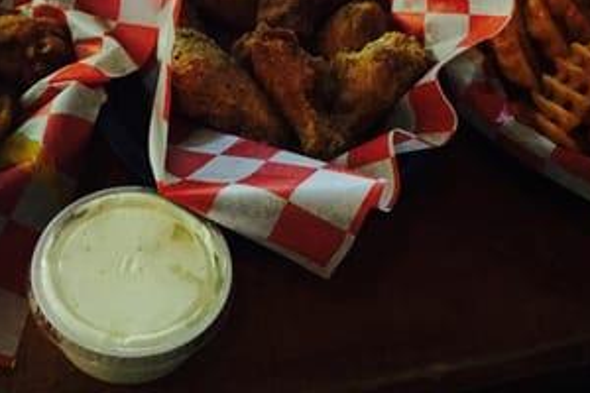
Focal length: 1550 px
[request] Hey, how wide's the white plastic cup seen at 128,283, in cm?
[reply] About 7.3cm.
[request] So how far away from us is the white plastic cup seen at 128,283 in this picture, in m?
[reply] About 0.565m.
